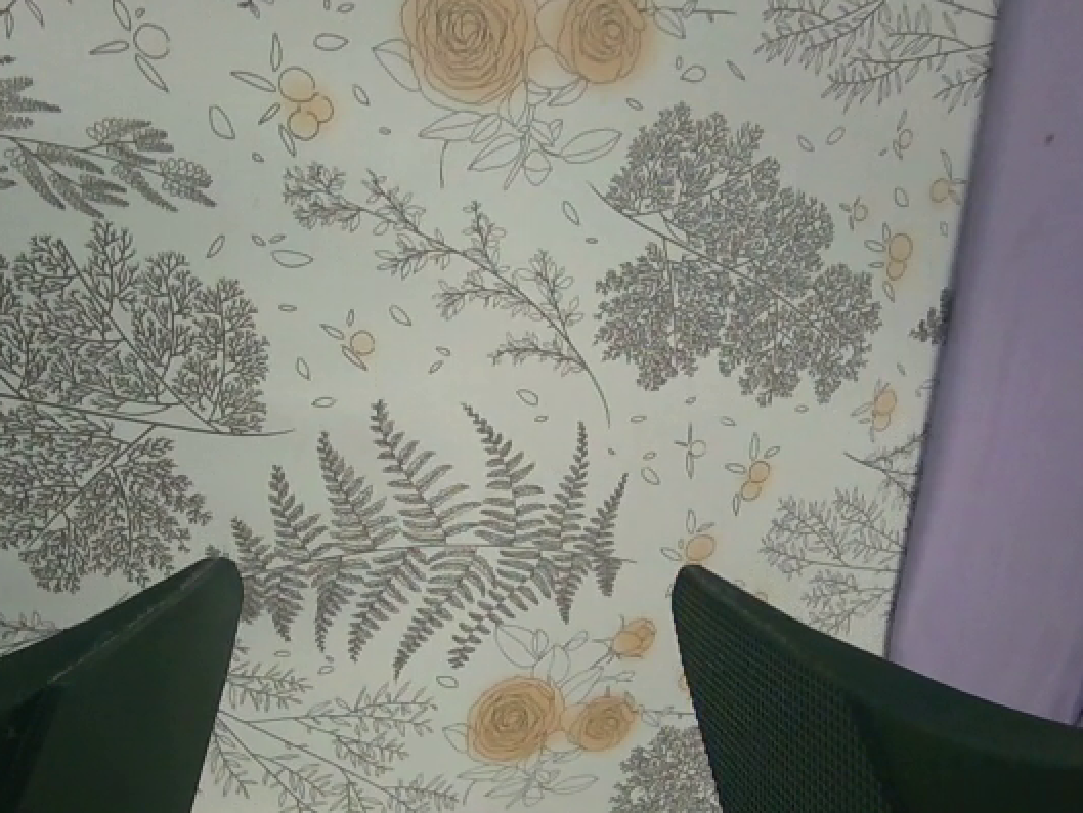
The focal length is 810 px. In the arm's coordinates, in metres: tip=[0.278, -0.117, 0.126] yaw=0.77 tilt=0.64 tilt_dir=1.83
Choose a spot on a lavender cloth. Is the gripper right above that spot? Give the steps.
Lavender cloth: at (1016, 558)
Where the gripper would land: (330, 429)
Error right in the picture ≈ 0.320 m
Error up in the picture ≈ -0.088 m
Picture right, in the arm's axes = (cos(yaw), sin(yaw)) = (cos(0.77), sin(0.77)) = (0.718, 0.696)
Picture up, in the arm's axes = (-sin(yaw), cos(yaw)) = (-0.696, 0.718)
Move = error right * picture right + error up * picture up = 0.320 * (0.718, 0.696) + (-0.088) * (-0.696, 0.718) = (0.291, 0.160) m
Goal = tip + move = (0.278, -0.117) + (0.291, 0.160) = (0.569, 0.043) m
Length of the move = sqrt(0.291^2 + 0.160^2) = 0.332 m
Lined up (within 0.02 m)? 0.332 >= 0.02, so no
